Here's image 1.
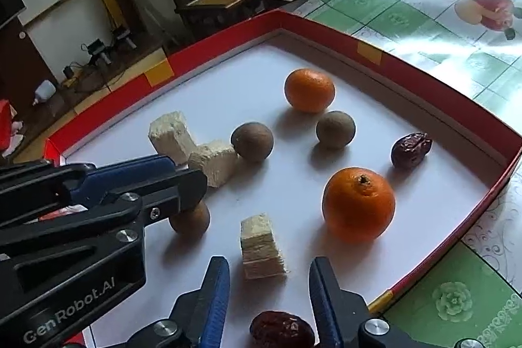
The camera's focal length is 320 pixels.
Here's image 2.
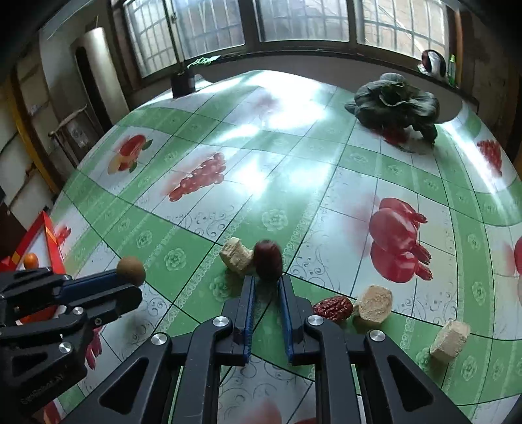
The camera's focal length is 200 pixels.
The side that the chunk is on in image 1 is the left.
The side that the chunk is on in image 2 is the right.
